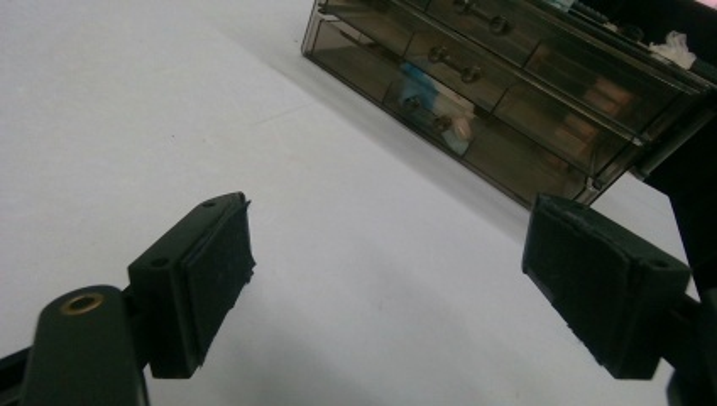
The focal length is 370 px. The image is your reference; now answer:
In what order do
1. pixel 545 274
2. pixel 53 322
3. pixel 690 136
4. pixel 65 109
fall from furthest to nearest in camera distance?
pixel 690 136
pixel 65 109
pixel 545 274
pixel 53 322

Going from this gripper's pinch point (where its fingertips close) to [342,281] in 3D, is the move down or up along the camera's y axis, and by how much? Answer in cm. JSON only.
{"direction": "down", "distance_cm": 2.5}

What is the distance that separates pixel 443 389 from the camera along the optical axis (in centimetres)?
13.1

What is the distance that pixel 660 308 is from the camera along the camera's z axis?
0.218ft

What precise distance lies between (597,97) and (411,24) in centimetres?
11.9

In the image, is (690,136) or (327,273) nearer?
(327,273)

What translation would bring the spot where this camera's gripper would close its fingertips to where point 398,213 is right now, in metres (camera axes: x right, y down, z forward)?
(0.012, -0.001, 0.081)

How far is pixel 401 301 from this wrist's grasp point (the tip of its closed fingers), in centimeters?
5.4

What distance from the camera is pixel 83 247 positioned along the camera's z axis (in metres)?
0.120

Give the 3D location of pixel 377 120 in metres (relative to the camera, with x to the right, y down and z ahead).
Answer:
(0.014, -0.058, 0.260)

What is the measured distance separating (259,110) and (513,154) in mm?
160

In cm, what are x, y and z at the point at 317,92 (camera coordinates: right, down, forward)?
(-2.9, -7.7, 25.7)

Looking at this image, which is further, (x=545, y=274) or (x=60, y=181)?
(x=60, y=181)

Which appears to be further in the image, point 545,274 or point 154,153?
point 154,153

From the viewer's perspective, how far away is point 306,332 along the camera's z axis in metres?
0.127

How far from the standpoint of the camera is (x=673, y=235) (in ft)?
0.983

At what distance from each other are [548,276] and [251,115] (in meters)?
0.173

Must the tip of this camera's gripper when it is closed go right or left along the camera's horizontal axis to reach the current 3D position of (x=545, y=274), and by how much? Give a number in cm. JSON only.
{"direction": "right", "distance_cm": 3.9}

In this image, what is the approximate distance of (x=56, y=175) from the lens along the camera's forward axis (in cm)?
13.5

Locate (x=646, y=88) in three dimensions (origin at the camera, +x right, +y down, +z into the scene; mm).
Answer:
(149, -59, 188)

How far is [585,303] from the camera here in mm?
79

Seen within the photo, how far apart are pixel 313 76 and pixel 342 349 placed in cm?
20.6

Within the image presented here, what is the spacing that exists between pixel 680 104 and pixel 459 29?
0.398 feet

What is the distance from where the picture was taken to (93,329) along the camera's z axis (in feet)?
0.179

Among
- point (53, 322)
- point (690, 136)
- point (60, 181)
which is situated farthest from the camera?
point (690, 136)

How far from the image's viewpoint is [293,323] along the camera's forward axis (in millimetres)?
128

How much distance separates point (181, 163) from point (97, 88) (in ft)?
0.209
